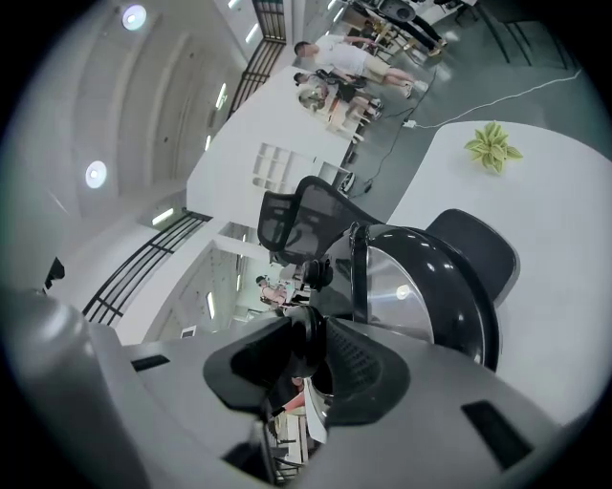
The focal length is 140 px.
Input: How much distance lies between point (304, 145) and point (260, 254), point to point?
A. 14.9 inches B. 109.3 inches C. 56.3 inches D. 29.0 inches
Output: B.
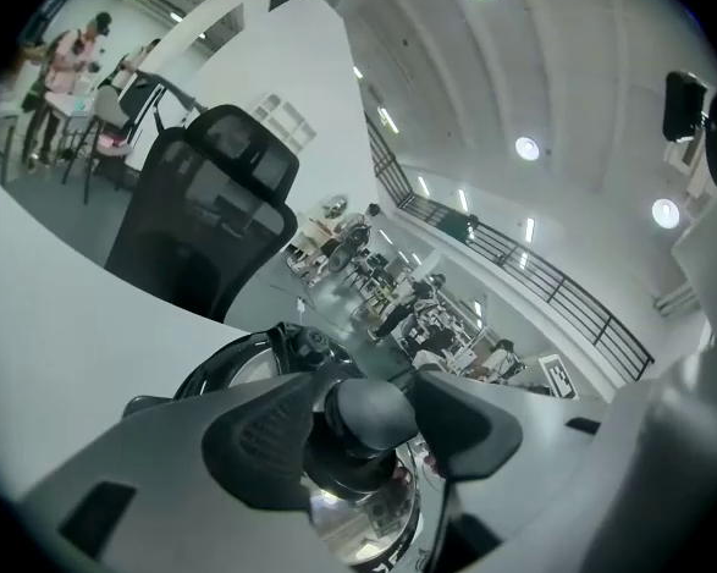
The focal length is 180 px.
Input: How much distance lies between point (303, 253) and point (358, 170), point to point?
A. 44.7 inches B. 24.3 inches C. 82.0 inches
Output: C.
